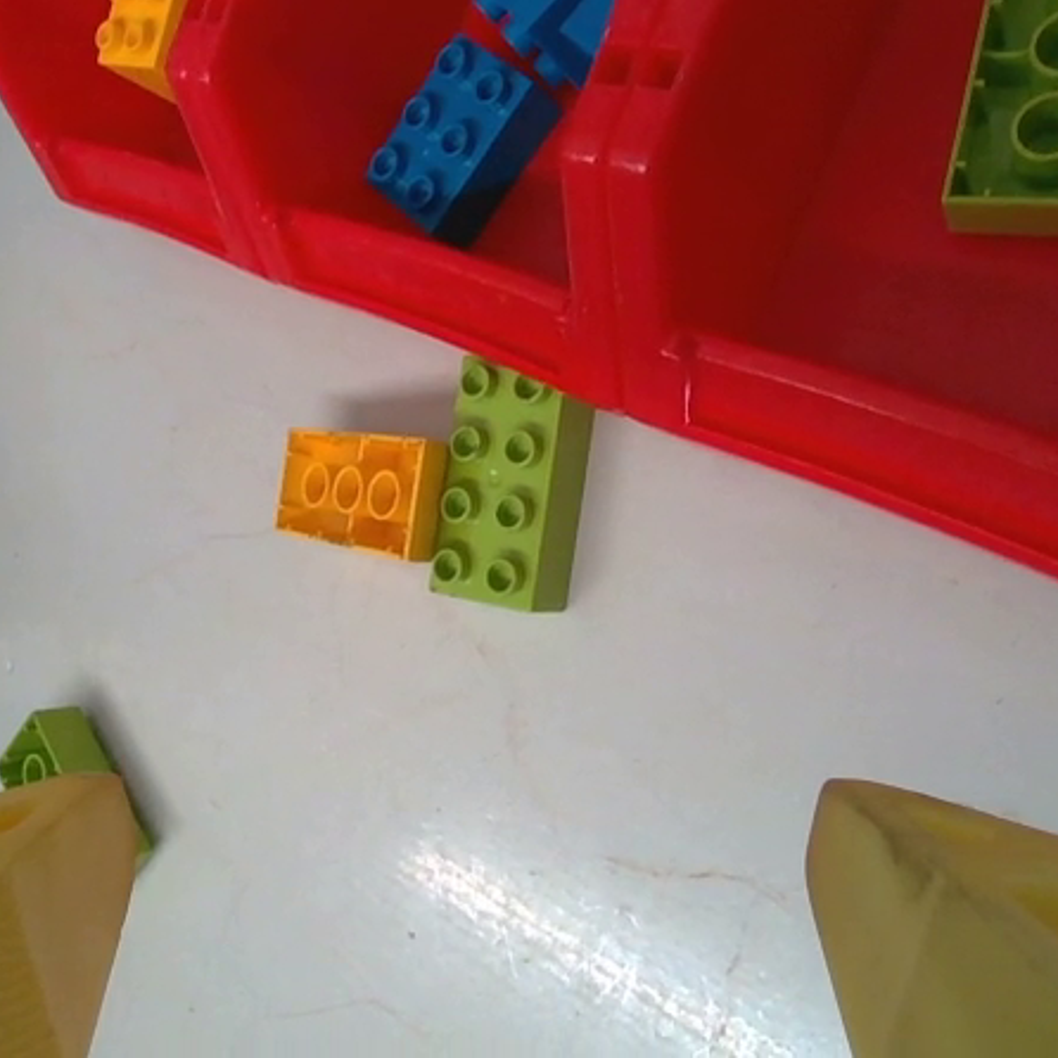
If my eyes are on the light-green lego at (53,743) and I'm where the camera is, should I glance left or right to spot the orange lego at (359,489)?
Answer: right
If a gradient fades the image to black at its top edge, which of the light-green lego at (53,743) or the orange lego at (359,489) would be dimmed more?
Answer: the orange lego
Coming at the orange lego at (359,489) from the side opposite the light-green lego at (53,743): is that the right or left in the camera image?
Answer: right
